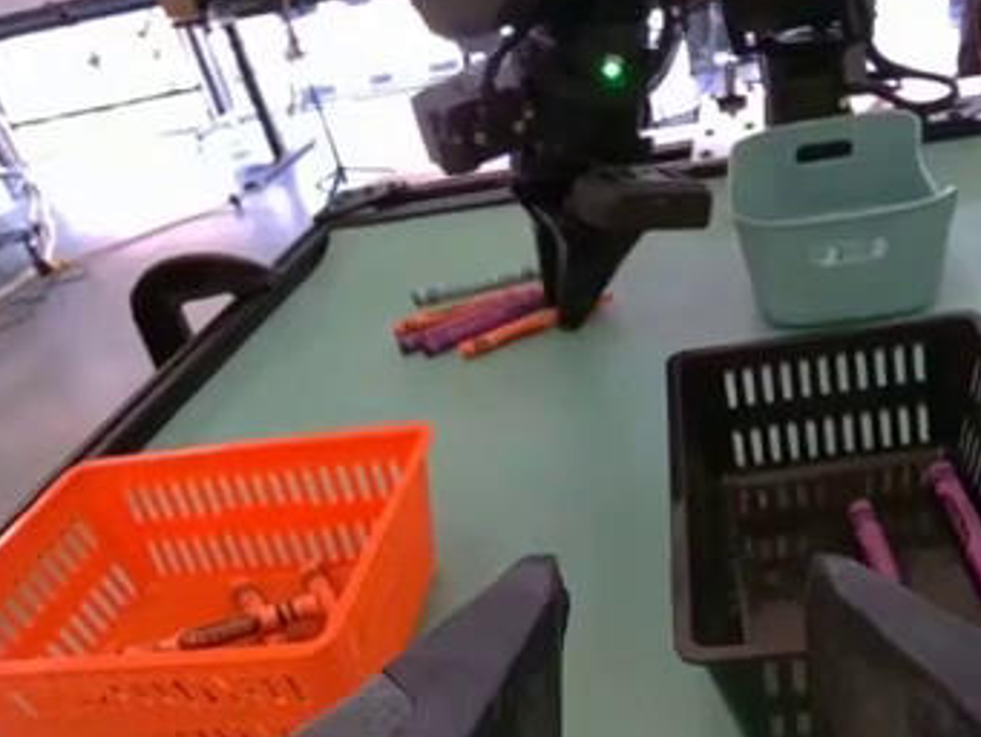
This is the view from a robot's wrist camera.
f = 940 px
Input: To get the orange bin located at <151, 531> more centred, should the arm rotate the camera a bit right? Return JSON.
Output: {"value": "no"}
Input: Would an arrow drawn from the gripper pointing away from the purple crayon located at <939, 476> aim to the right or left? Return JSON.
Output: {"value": "left"}
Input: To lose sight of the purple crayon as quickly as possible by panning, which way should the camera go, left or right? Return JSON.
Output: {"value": "left"}
